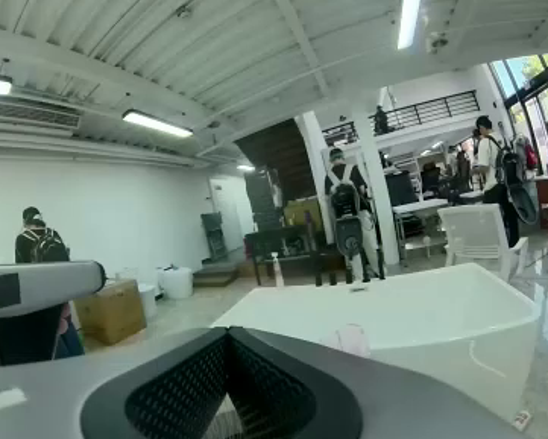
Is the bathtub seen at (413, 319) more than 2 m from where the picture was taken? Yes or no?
No.

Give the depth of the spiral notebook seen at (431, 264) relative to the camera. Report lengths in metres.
Not visible.

